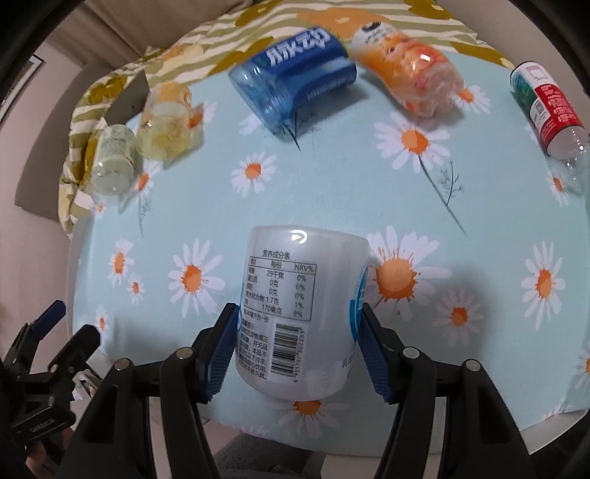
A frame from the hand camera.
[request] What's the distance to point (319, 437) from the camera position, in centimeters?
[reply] 12.0cm
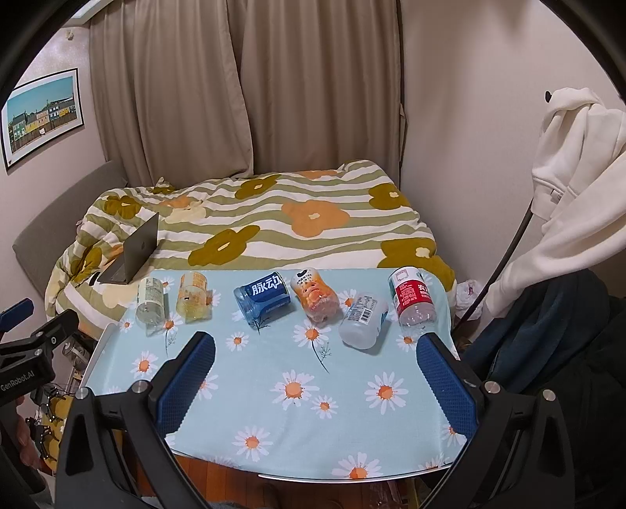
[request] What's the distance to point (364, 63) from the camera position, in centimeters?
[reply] 106.8cm
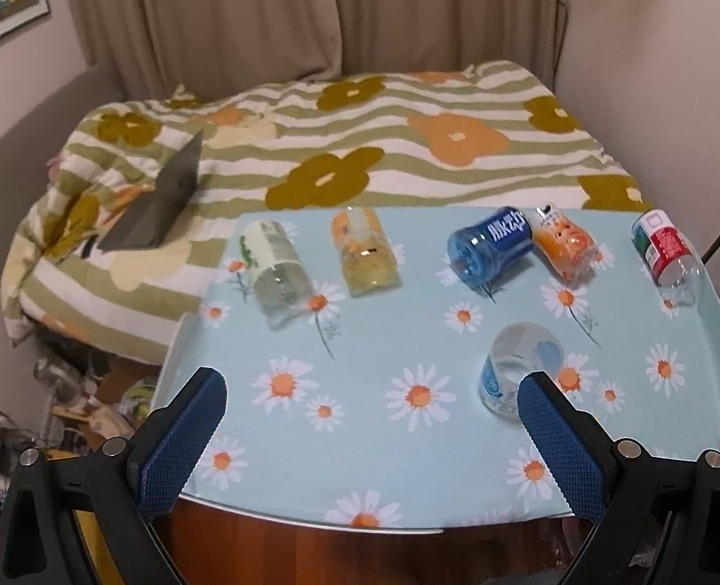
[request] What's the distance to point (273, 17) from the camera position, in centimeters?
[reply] 109.1cm
